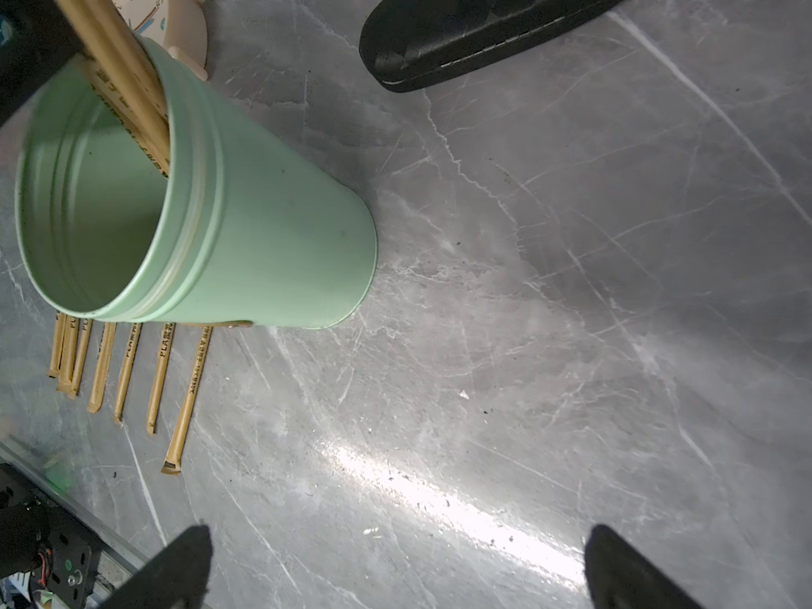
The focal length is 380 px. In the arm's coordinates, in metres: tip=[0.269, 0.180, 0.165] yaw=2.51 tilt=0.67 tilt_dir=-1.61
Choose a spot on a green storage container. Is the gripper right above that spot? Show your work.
Green storage container: pixel (274, 236)
Going straight down, the gripper lands at: (488, 437)
Offset right in the image ≈ -0.077 m
Offset up in the image ≈ 0.096 m
Image right, in the arm's axes = (cos(yaw), sin(yaw)) = (cos(2.51), sin(2.51)) = (-0.807, 0.590)
Image up, in the arm's axes = (-sin(yaw), cos(yaw)) = (-0.590, -0.807)
Move = offset right × image right + offset up × image up = -0.077 × (-0.807, 0.590) + 0.096 × (-0.590, -0.807) = (0.005, -0.123) m
New position = tip + move = (0.269, 0.180) + (0.005, -0.123) = (0.274, 0.057) m
Distance to move = √(0.005² + (-0.123)²) = 0.123 m
Lined up (within 0.02 m)? 0.123 ≥ 0.02, so no
